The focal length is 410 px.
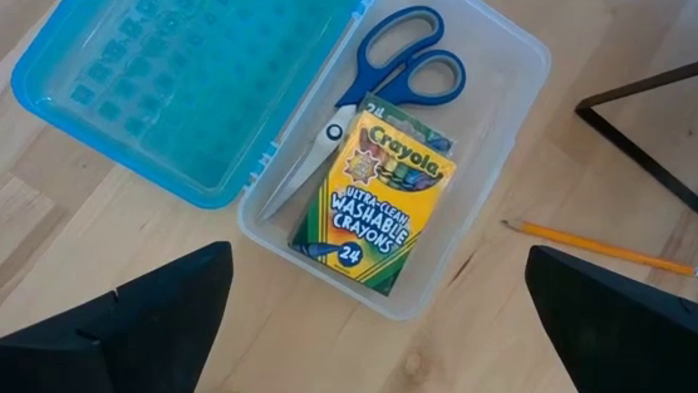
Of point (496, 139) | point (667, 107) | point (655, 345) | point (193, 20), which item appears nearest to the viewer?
point (655, 345)

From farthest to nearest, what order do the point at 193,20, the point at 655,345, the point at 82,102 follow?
1. the point at 193,20
2. the point at 82,102
3. the point at 655,345

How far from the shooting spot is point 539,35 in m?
0.328

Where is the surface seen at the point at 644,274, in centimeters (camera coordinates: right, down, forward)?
(24.3, 6.4, 33.6)

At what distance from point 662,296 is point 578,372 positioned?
0.080 feet

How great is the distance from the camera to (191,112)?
26.5 centimetres

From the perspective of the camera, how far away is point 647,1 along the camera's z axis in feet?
1.148

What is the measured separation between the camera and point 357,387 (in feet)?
0.941

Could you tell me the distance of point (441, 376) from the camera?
29.9 centimetres

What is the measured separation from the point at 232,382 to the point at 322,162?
16.1cm

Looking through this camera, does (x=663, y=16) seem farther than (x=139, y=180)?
Yes

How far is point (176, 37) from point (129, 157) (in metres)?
0.086

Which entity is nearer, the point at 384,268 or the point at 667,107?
the point at 384,268

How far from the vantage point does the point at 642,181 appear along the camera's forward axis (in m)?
0.340

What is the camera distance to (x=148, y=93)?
0.257 m

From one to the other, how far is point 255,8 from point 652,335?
283 mm

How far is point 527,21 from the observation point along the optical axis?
327mm

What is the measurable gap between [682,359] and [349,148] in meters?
0.205

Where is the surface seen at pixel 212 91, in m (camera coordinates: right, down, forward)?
(-0.091, -0.070, 0.269)

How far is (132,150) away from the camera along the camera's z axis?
25.1 centimetres

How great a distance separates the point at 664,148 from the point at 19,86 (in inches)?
18.26

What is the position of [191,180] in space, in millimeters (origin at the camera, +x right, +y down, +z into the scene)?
(-104, -11, 265)
